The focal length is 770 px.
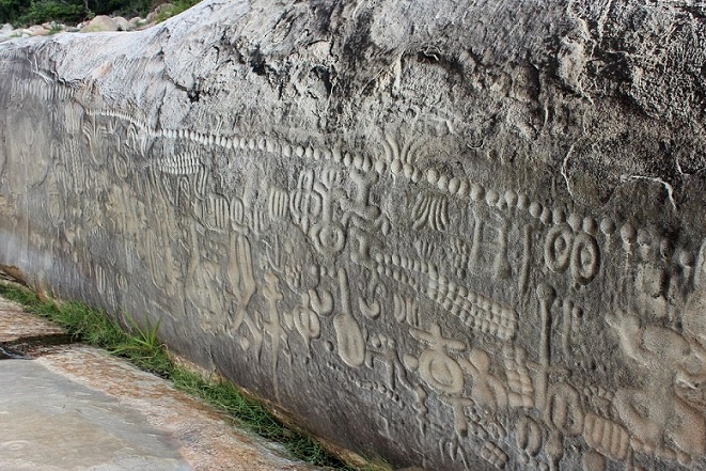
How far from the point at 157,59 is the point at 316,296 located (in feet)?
3.86

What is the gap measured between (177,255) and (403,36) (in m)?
1.14

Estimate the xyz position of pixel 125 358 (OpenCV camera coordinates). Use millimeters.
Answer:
(-831, 449, 2852)

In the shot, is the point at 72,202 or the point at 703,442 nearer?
the point at 703,442

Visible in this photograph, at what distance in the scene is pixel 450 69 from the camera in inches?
65.1

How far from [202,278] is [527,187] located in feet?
4.19

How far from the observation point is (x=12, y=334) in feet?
10.3

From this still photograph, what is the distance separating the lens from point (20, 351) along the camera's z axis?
9.65 ft

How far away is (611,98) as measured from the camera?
1.37m

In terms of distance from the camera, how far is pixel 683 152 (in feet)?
4.12

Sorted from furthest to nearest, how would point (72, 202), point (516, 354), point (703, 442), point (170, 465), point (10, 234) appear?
1. point (10, 234)
2. point (72, 202)
3. point (170, 465)
4. point (516, 354)
5. point (703, 442)

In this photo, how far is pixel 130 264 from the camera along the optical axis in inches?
111

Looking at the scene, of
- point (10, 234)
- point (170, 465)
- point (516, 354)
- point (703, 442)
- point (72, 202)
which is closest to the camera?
point (703, 442)

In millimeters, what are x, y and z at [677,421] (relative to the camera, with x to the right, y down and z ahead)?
(560, 320, 1317)

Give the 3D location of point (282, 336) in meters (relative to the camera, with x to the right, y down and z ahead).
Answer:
(-0.19, 0.28, 2.14)

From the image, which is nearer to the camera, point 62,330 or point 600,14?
point 600,14

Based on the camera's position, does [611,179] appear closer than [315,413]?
Yes

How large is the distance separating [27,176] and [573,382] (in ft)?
9.07

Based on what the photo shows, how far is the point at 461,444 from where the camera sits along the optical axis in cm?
170

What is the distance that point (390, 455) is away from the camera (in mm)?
1887

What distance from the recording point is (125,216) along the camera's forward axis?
280 cm

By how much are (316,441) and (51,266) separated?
1798 mm

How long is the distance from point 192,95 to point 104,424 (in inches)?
40.1
